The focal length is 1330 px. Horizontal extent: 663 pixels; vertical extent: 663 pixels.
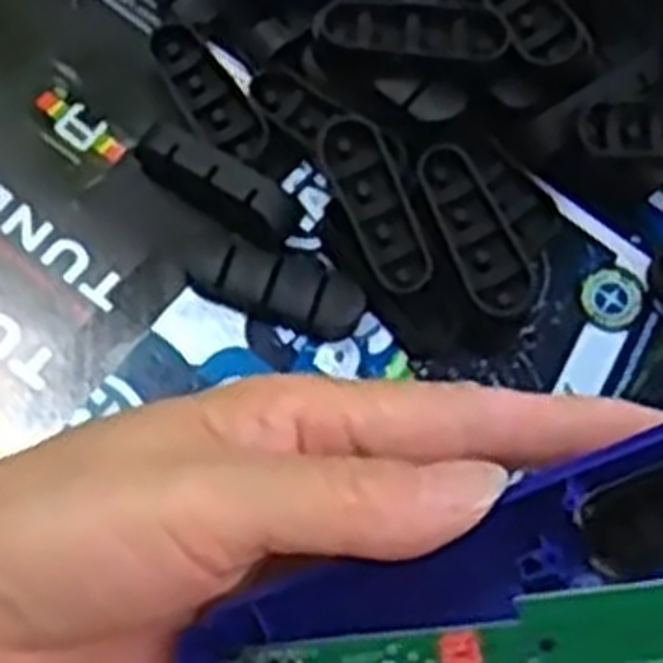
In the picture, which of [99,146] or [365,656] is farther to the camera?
[99,146]

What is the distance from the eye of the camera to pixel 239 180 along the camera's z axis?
1.138 ft

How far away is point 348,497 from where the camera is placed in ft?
0.82

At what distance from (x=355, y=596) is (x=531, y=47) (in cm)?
15.9

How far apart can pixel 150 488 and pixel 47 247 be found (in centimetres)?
12.8

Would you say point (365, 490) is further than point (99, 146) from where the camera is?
No

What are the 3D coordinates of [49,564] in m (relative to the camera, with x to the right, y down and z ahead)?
(-0.052, 0.043, 0.243)

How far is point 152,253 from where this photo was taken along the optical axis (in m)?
0.35

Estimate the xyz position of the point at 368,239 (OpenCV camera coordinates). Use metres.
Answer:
(0.010, -0.024, 0.345)

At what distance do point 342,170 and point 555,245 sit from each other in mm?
61

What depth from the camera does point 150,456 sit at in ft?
0.82

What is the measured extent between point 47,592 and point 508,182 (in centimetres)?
18.1

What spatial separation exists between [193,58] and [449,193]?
0.08 m

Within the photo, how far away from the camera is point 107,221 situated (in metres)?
0.36

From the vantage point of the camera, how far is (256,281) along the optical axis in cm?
34.3

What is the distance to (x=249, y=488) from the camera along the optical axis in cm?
24.3

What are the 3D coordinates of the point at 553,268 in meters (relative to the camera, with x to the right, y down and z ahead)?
(0.059, -0.017, 0.360)

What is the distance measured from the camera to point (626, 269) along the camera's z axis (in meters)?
0.36

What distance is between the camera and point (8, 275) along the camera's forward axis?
1.149ft

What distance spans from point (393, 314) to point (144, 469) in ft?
0.38
